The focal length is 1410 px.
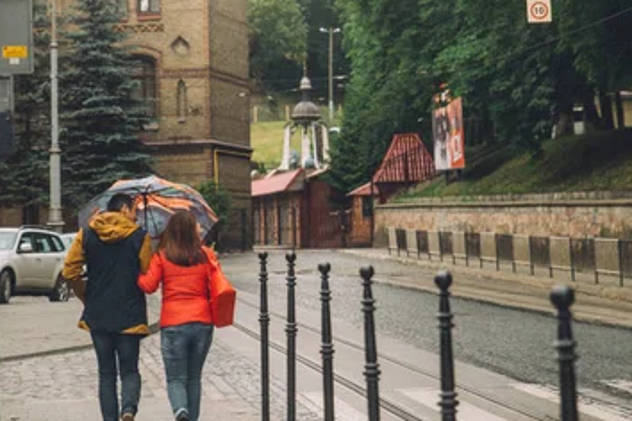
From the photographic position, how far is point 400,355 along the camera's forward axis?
1675 centimetres

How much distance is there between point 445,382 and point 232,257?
51.4m

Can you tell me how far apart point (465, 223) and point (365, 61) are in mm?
10864

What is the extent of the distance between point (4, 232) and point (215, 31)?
29.8 metres

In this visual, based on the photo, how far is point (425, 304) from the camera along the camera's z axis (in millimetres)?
26101

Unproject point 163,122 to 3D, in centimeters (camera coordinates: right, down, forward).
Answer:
(-642, -372, 5972)

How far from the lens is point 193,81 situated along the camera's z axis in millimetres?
59528

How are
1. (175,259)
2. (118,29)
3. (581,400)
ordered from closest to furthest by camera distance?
(175,259) < (581,400) < (118,29)

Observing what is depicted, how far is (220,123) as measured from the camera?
199 feet

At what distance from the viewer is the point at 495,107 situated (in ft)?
136

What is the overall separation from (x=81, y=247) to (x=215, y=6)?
166 feet

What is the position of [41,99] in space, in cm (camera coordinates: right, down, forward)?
(-1003, -409, 5208)

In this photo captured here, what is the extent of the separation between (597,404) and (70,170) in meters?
41.3

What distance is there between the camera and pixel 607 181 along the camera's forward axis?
37856mm

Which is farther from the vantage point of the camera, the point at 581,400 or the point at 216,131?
the point at 216,131

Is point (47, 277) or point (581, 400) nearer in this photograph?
point (581, 400)

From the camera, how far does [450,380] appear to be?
571 centimetres

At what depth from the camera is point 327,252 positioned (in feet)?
209

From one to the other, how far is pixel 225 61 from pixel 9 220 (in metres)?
11.3

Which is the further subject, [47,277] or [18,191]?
[18,191]

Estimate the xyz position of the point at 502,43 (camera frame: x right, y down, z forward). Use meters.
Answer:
(5.22, -4.67, 39.34)

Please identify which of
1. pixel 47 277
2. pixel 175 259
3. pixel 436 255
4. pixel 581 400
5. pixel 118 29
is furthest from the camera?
pixel 118 29

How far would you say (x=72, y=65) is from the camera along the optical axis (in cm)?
5279
